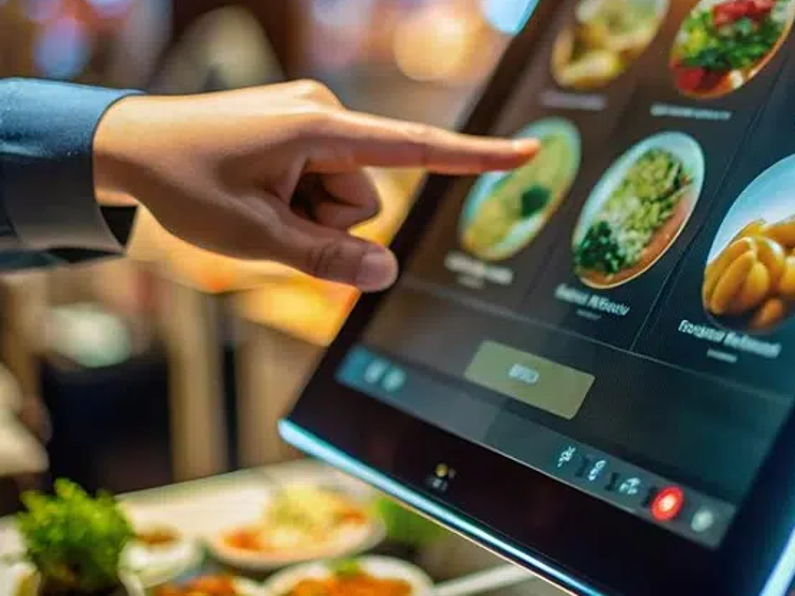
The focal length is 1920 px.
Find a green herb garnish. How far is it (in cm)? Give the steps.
Pixel: (74, 539)
Edge pixels: (35, 493), (115, 586)
Size in pixels = √((115 − 35)² + (586 − 493)²) = 123 px
Real size ≈ 8.0 cm
Depth = focal length × real size ÷ size in pixels = 1920 × 8.0 ÷ 123 = 124.9 cm
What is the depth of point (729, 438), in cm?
93.1
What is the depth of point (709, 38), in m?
1.08
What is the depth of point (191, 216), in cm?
112.5
